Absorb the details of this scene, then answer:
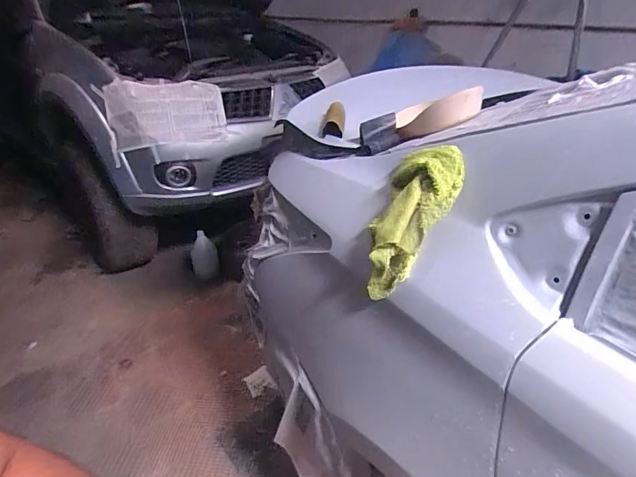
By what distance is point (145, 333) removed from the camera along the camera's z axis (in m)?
1.90

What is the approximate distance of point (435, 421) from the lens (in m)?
0.68

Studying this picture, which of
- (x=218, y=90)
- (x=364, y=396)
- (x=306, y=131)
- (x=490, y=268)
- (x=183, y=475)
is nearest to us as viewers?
(x=490, y=268)

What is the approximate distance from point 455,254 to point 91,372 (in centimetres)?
166.9

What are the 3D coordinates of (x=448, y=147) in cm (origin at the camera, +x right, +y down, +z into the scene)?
(21.5, -14.9, 69.4)

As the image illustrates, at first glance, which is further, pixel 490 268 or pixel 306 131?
pixel 306 131

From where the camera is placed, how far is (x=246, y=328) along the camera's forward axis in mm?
1937

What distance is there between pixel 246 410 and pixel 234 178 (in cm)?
97.6

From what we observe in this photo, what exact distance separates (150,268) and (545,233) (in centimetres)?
197.4

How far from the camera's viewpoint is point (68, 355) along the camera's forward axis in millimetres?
1813

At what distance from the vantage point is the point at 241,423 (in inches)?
61.67

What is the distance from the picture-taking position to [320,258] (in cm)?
89.7

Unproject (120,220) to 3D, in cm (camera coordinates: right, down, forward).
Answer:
(-86.7, -8.0, 186.8)

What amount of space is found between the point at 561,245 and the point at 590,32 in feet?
6.38

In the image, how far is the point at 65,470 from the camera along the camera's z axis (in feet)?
1.08

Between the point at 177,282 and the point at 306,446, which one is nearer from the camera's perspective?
the point at 306,446

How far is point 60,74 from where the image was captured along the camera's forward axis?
5.085 ft

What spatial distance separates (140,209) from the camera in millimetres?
1920

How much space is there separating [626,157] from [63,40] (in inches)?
69.18

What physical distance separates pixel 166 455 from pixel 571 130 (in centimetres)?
156.9

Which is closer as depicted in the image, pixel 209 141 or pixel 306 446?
pixel 306 446

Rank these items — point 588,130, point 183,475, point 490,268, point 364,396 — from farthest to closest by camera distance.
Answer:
point 183,475, point 364,396, point 490,268, point 588,130

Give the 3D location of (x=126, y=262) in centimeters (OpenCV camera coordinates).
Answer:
(-95.3, 11.7, 211.1)
